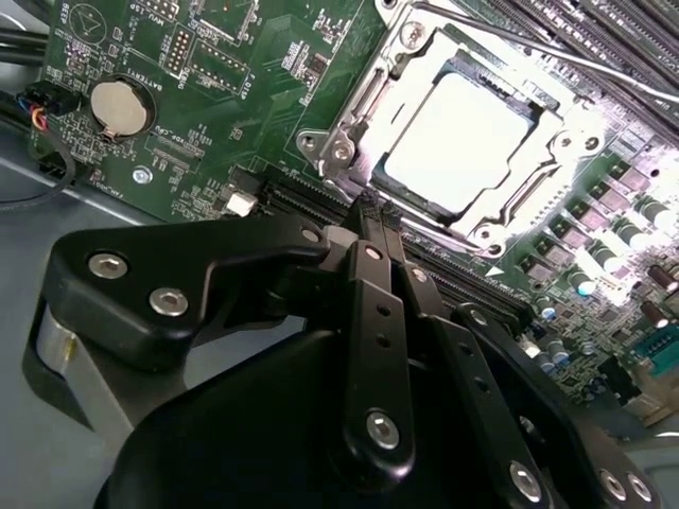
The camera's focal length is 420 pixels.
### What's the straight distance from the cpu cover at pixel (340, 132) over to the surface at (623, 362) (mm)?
192 millimeters

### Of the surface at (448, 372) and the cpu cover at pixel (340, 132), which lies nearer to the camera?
the surface at (448, 372)

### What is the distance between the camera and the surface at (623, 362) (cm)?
21.9 centimeters

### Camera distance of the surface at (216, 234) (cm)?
9.4 centimeters

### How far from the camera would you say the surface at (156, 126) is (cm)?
16.1 centimeters

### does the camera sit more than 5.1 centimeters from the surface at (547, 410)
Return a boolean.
true

